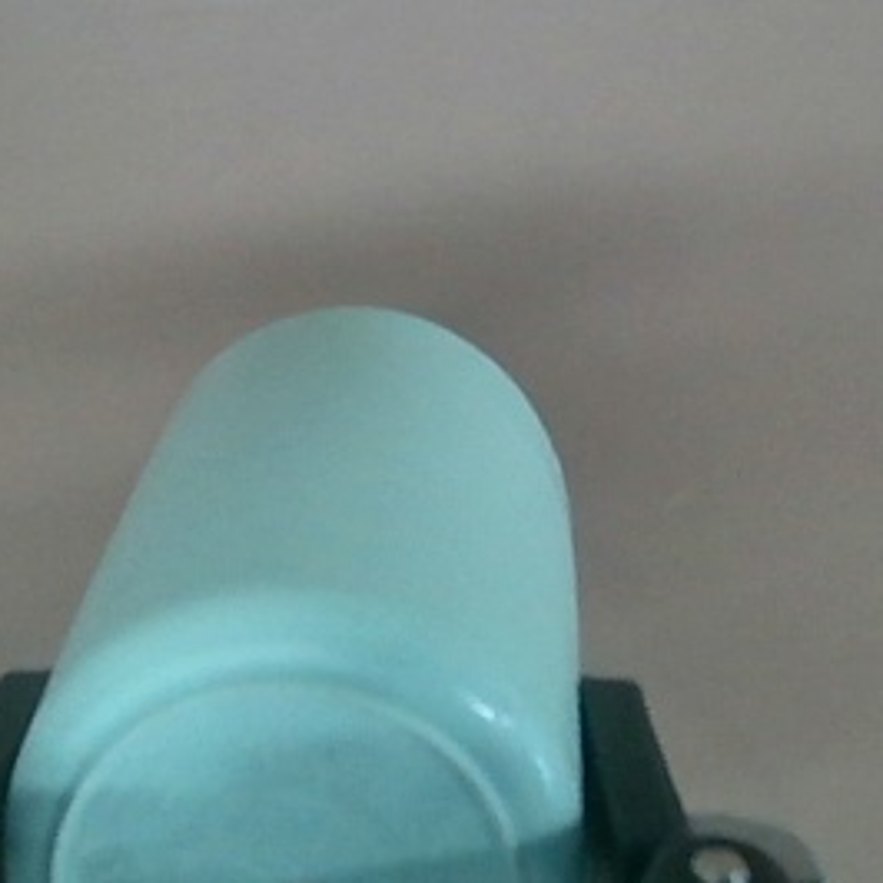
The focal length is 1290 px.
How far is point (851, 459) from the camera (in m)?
0.382
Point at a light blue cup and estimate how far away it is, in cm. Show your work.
Position in the image: (297, 795)
Edge pixels: (51, 685), (575, 685)
Apparent size = 575 - 51 = 524 px
Real size ≈ 5.1 cm
Distance = focal length × real size / apparent size = 1290 × 5.1 / 524 = 12.6 cm
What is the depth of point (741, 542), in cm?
38.6
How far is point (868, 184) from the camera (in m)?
0.364
